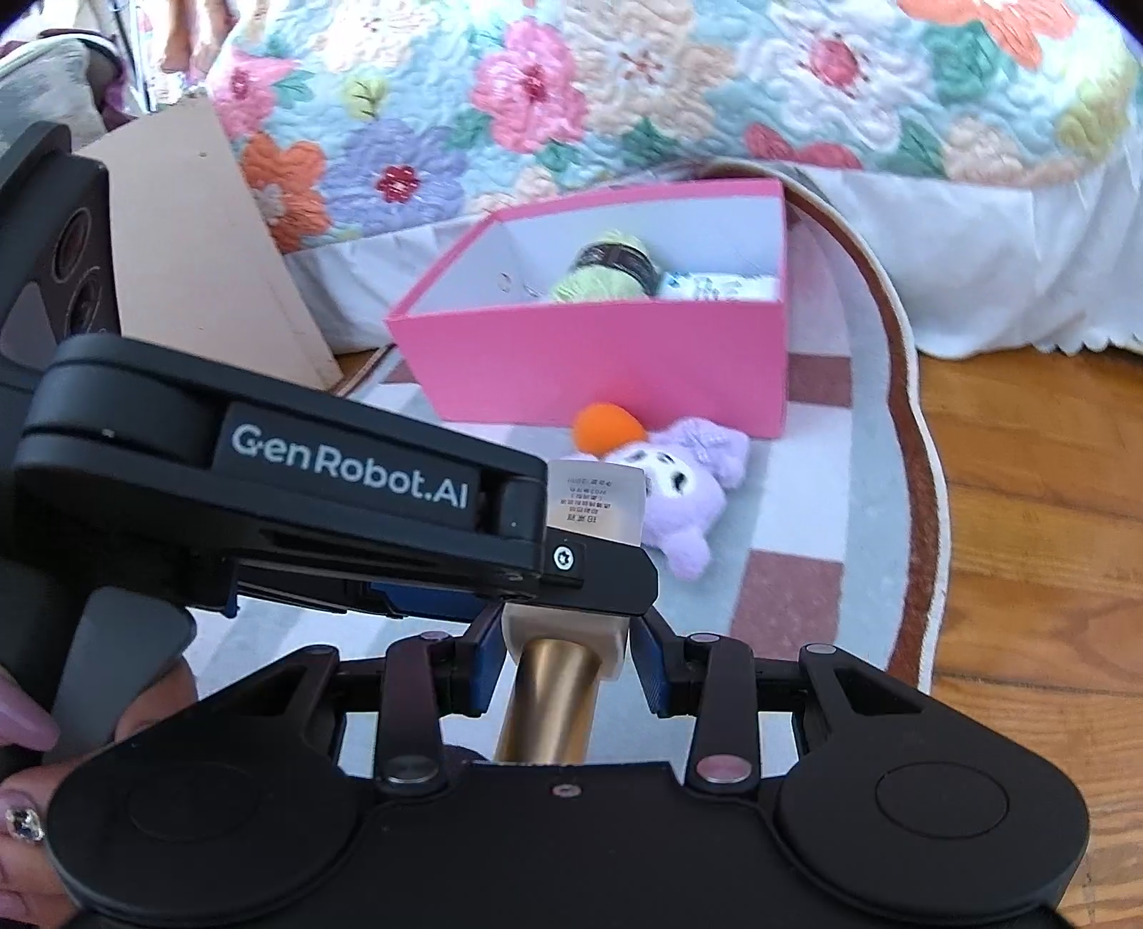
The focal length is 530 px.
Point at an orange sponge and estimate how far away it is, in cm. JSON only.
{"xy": [605, 427], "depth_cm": 34.5}
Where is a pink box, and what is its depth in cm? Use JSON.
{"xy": [493, 353], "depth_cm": 36.7}
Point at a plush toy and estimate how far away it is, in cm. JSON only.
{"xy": [688, 462], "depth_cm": 29.9}
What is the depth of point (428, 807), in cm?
5.1
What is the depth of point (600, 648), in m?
0.127
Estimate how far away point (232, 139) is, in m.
0.440
